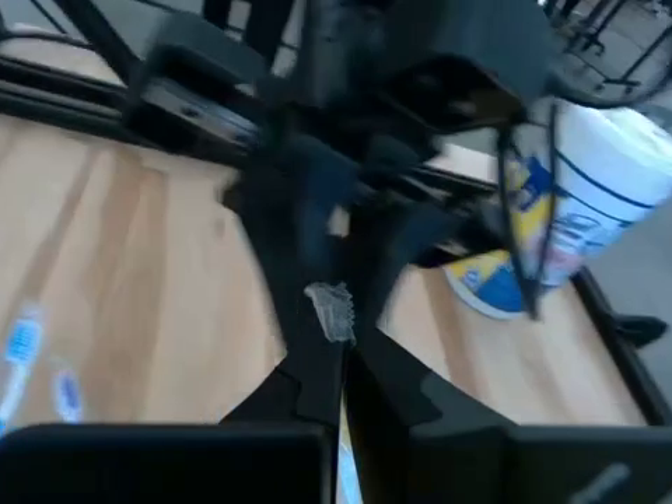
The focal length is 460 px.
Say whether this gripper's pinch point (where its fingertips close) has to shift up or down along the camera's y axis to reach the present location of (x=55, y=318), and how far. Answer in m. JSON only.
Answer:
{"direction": "down", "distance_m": 0.031}

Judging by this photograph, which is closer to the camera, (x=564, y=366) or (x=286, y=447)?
(x=286, y=447)

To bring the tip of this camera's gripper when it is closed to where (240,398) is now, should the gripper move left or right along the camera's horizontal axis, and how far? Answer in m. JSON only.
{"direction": "left", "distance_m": 0.074}

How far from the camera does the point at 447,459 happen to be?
4.9cm

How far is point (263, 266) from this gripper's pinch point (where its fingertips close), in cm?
7.1

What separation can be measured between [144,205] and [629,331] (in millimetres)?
546

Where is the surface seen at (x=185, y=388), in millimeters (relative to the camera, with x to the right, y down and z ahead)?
(-111, 101, 327)

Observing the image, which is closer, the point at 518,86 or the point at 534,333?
the point at 518,86

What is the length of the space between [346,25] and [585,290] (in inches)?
20.57

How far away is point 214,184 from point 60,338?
0.22 meters

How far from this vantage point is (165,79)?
0.15 metres

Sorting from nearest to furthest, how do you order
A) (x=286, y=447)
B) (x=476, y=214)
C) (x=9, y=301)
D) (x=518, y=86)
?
(x=286, y=447), (x=518, y=86), (x=476, y=214), (x=9, y=301)

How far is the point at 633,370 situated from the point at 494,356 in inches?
6.71

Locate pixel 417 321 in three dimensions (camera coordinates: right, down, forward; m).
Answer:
(0.080, 0.069, 0.461)

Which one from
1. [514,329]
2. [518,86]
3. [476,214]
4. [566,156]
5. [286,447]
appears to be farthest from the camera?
[514,329]

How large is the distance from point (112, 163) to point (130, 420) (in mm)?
266

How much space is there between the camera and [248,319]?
1.267 feet

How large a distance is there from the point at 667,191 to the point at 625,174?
46 millimetres

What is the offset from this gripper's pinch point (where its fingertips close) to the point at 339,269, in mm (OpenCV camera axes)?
(0, -12, 83)

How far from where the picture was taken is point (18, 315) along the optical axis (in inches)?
12.26

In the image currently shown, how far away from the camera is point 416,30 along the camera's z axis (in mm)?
150

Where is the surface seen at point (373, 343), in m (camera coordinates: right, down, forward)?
(0.007, 0.017, 0.087)

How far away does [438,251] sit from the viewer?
0.813ft

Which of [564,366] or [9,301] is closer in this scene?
[9,301]

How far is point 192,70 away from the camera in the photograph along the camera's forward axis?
0.477ft

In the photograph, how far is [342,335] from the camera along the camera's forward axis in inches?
3.57

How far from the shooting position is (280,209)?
0.17 m
